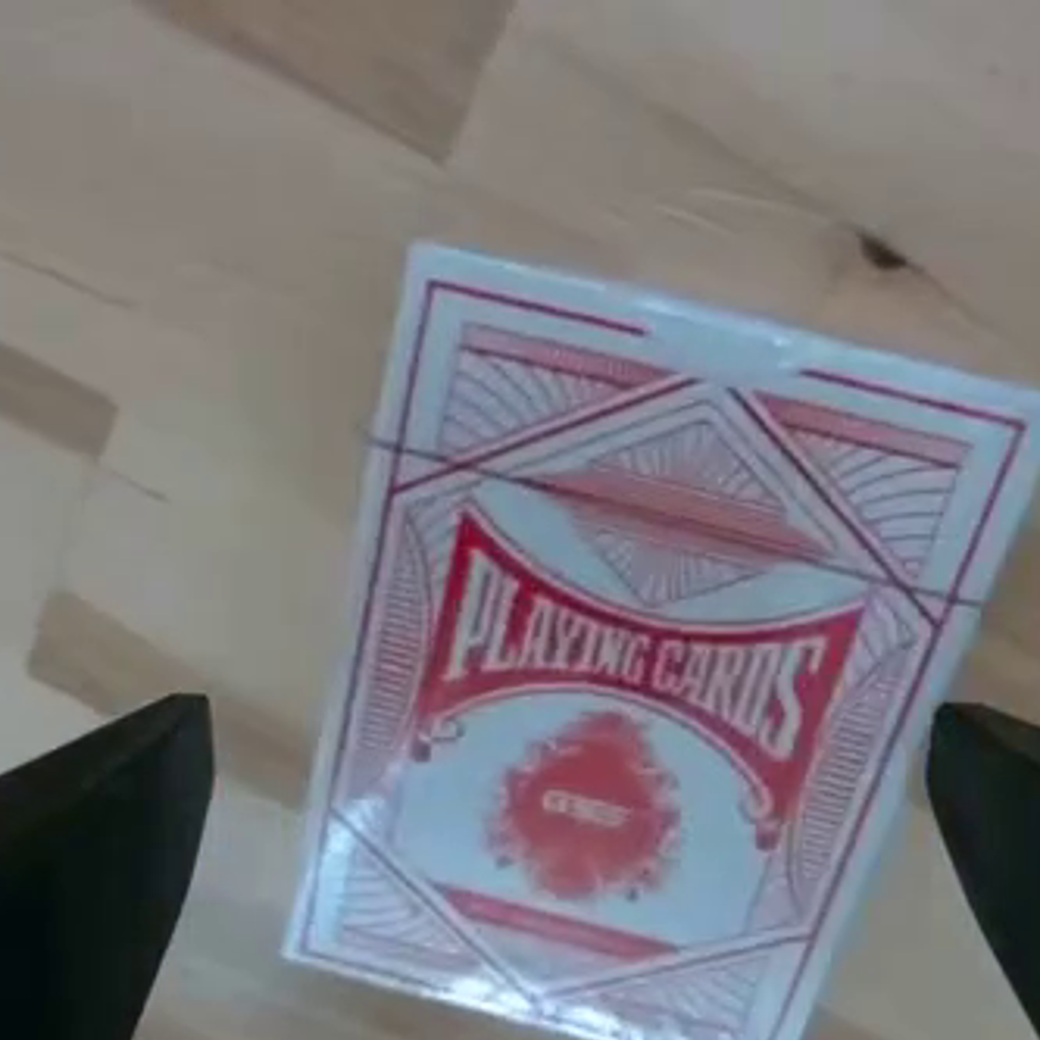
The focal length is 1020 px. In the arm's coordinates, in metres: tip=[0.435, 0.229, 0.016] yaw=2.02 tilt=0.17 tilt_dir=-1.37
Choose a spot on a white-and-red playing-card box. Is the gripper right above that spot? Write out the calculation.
White-and-red playing-card box: pixel (701, 498)
Where the gripper would land: (580, 720)
Offset right in the picture ≈ 0.011 m
Offset up in the picture ≈ 0.026 m
Picture right, in the arm's axes = (cos(yaw), sin(yaw)) = (cos(2.02), sin(2.02)) = (-0.434, 0.901)
Picture up, in the arm's axes = (-sin(yaw), cos(yaw)) = (-0.901, -0.434)
Move = offset right × picture right + offset up × picture up = 0.011 × (-0.434, 0.901) + 0.026 × (-0.901, -0.434) = (-0.028, -0.001) m
Goal = tip + move = (0.435, 0.229) + (-0.028, -0.001) = (0.407, 0.228) m
Distance to move = √((-0.028)² + (-0.001)²) = 0.028 m
Lined up (within 0.02 m)? 0.028 ≥ 0.02, so no
